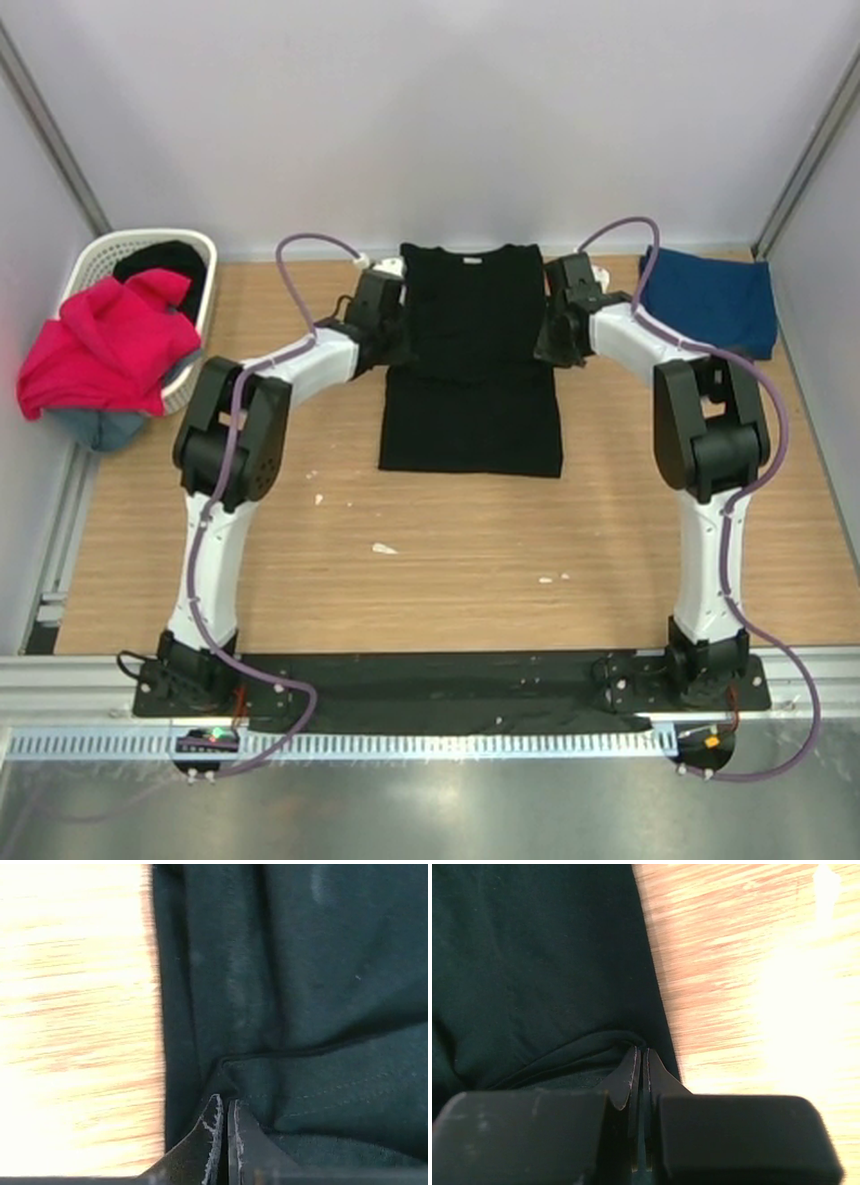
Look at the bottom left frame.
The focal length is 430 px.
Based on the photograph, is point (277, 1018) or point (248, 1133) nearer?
point (248, 1133)

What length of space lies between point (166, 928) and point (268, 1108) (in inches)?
2.96

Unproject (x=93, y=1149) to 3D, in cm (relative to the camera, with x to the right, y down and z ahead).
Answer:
(-4.4, 4.5, 15.4)

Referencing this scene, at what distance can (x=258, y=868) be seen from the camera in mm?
157

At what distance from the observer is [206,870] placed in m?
0.153

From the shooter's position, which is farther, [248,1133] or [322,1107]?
[322,1107]

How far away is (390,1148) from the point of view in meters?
0.165

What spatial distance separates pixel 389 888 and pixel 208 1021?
0.287 feet

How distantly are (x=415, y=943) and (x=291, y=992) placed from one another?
5.6cm

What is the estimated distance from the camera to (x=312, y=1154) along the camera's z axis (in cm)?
16.0

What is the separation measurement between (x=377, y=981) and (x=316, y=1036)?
0.107 feet

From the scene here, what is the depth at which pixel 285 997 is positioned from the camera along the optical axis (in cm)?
15.6

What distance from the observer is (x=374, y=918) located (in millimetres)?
163

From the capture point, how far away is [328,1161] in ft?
0.527

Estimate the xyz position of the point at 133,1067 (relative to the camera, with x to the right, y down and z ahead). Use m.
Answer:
(-0.029, 0.016, 0.155)

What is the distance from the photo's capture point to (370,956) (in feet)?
0.535

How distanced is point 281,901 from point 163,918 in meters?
0.042

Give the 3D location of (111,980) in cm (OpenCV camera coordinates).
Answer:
(-3.6, -1.5, 15.4)

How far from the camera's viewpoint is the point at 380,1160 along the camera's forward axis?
0.538ft

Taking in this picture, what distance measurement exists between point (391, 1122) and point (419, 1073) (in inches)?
0.88
